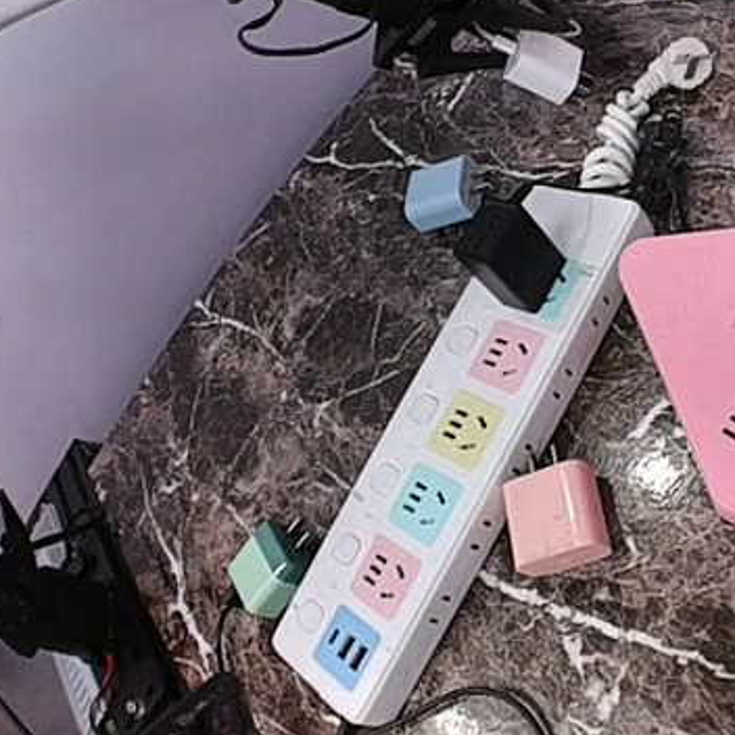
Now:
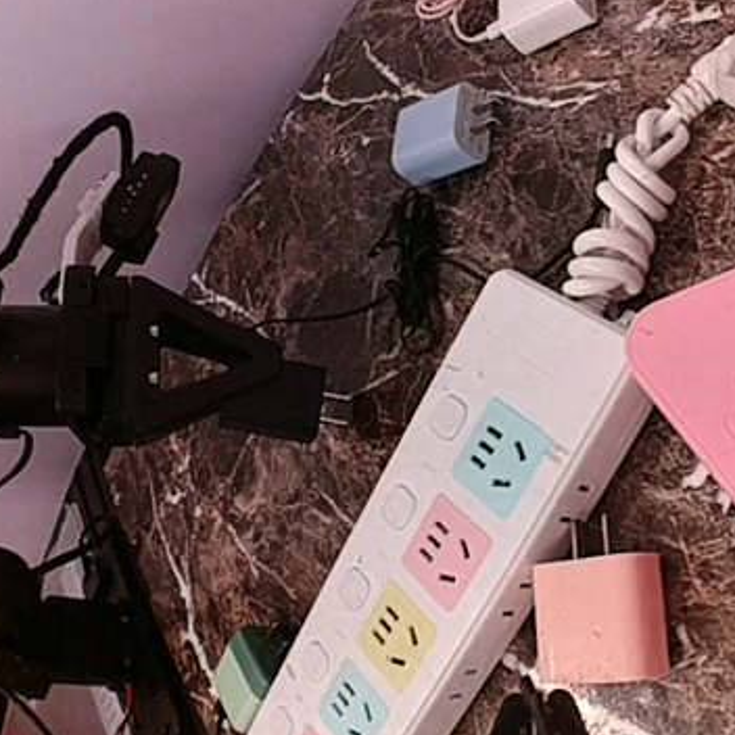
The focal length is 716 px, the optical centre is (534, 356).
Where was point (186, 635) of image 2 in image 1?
[175, 606]
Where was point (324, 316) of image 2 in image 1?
[331, 332]
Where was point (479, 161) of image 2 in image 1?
[474, 215]
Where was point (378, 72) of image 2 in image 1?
[384, 144]
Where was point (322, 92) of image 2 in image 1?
[330, 157]
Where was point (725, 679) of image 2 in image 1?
[664, 573]
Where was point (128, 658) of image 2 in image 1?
[112, 630]
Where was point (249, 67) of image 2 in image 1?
[263, 129]
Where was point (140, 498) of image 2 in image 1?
[130, 492]
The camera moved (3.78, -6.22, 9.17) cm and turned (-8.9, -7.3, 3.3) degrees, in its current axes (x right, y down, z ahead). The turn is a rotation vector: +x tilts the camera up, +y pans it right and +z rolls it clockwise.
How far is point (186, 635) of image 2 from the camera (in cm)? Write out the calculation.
In image 1: (175, 606)
Lens distortion: too large to triangulate
Estimated depth ~ 39.6 cm
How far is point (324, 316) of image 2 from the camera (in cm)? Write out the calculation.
In image 1: (331, 332)
Lens distortion: small
Corrected for the turn = (331, 332) rotated by (8.9, 7.3, -3.3) degrees = (420, 230)
Shift in x = 420 - 324 = 96 px
Pixels from centre = 420 - 534 = -114 px
Depth = (focal length * move right - pixels from centre * move ahead) / shift = (716 * 3.78 - (-114) * 9.17) / 96 = (2706.48 - (-1045.38)) / 96 = 3751.86 / 96 = 39.1 cm
